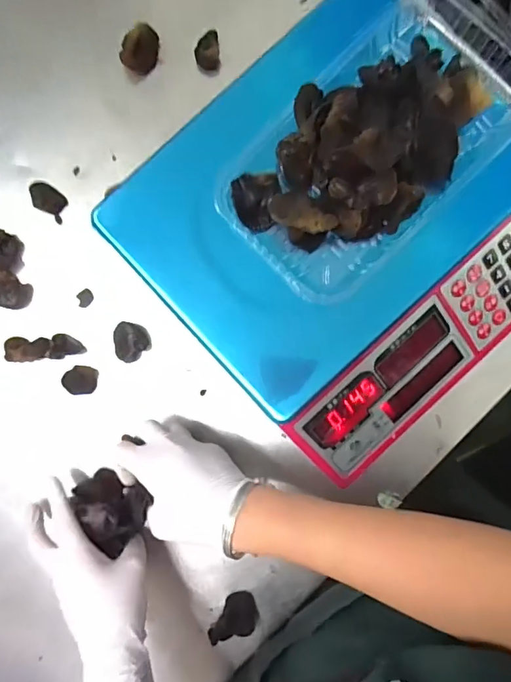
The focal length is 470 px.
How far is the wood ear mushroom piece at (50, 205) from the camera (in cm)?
47.4
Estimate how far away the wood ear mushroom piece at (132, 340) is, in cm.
46.1
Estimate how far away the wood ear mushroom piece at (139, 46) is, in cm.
48.1
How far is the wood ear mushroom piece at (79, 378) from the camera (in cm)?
46.3
